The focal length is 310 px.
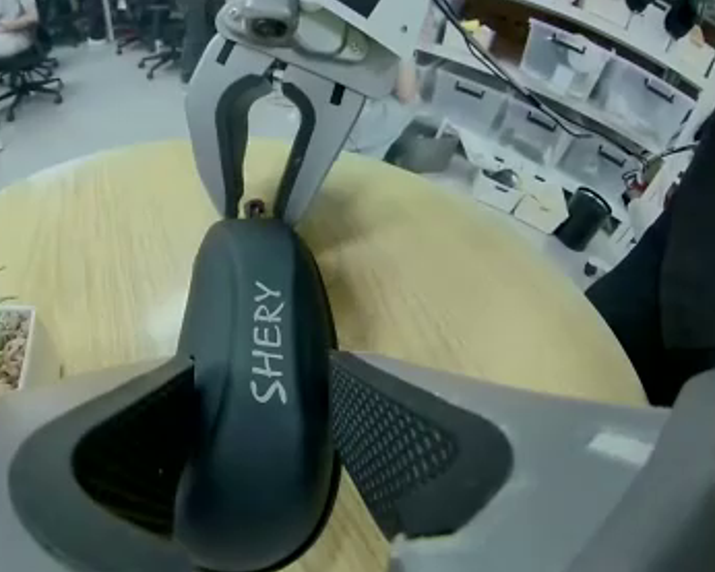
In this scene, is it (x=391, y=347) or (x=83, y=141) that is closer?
(x=391, y=347)

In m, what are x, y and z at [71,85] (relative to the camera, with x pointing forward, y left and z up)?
(1.524, 2.383, 1.613)

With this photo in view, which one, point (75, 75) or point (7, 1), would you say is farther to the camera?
point (75, 75)

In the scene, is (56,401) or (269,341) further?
(269,341)

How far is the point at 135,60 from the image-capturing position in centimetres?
200.0

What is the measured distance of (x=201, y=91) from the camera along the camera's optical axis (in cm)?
13.4

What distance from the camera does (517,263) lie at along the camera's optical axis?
27.4 cm

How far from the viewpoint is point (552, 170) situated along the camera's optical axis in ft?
5.413

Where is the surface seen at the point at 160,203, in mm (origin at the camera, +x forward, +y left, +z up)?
(206, 154, 60)

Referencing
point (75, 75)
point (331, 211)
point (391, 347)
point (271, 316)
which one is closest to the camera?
point (271, 316)

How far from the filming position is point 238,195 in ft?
0.581

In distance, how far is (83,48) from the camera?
1.993 metres

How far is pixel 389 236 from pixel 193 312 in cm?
16.6

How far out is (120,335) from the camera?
0.148m

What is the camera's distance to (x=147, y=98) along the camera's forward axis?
5.442ft

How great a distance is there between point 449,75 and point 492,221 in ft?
5.833

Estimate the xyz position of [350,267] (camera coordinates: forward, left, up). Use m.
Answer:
(0.224, 0.005, 0.013)

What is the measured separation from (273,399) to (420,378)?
56 mm

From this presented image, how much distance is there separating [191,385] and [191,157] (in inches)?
9.06

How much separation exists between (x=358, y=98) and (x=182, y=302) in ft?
0.526

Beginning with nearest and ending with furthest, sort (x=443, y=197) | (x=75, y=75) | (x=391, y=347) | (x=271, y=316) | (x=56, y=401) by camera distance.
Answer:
(x=56, y=401), (x=271, y=316), (x=391, y=347), (x=443, y=197), (x=75, y=75)

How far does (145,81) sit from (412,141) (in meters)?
2.239

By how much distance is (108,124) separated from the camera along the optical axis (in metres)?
1.379
